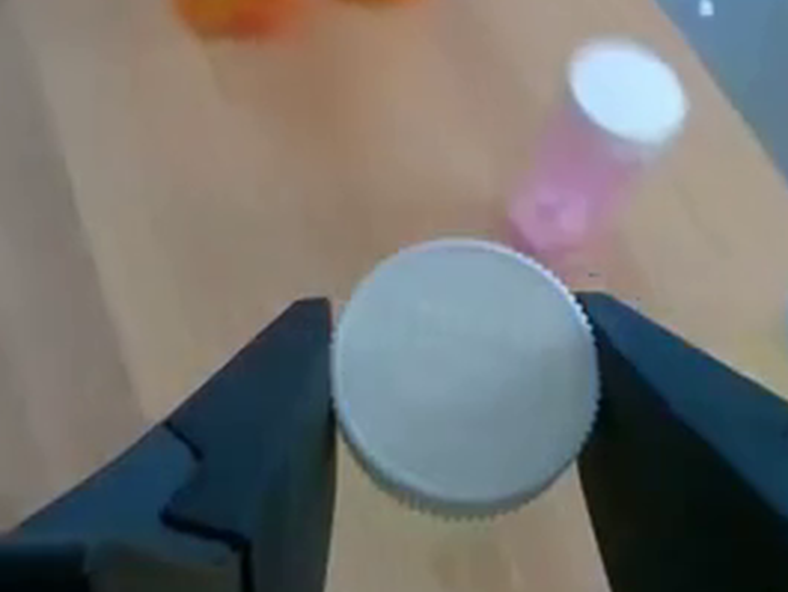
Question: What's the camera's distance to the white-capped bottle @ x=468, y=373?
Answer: Approximately 9.0 centimetres.

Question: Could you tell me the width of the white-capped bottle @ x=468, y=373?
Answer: Approximately 2.5 centimetres.

